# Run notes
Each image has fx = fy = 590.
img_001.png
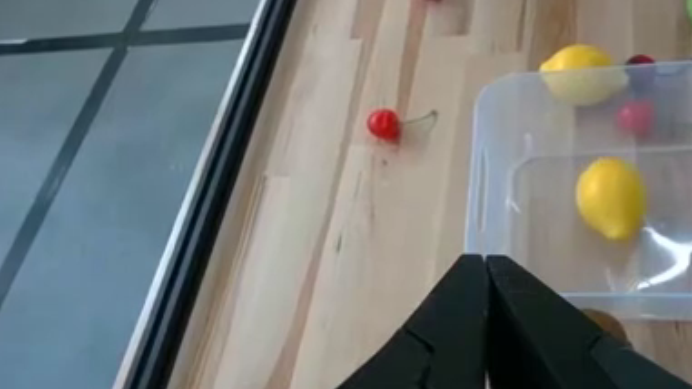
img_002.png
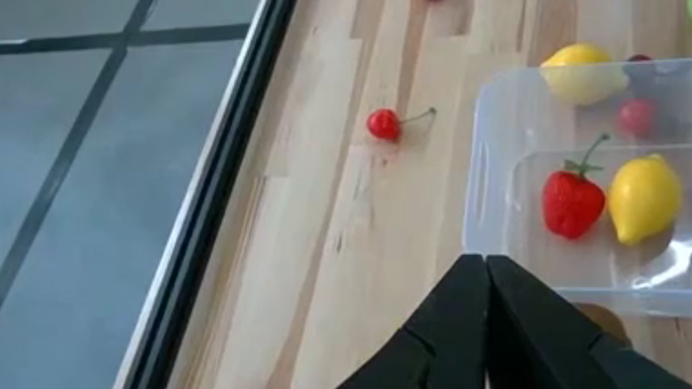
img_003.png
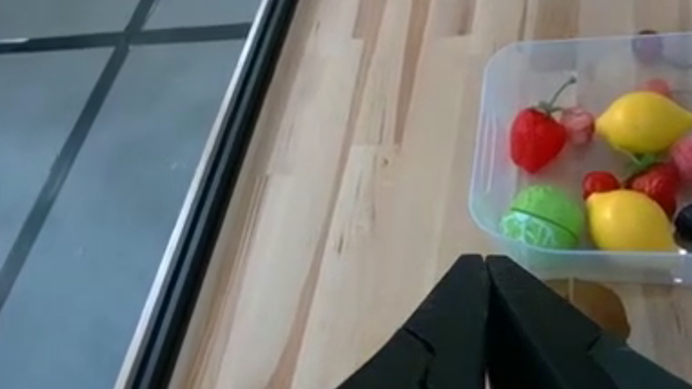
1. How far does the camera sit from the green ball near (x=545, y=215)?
0.362 m.
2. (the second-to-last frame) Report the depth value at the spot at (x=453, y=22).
0.502 m.
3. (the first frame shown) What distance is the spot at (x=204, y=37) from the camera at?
1.986 m.
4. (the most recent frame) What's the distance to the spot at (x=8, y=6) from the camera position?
2.445 m.
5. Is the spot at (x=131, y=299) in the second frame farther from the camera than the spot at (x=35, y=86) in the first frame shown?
No.
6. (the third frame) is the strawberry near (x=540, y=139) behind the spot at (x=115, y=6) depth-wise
No.
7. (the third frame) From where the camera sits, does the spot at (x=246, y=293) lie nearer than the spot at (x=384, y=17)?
Yes.
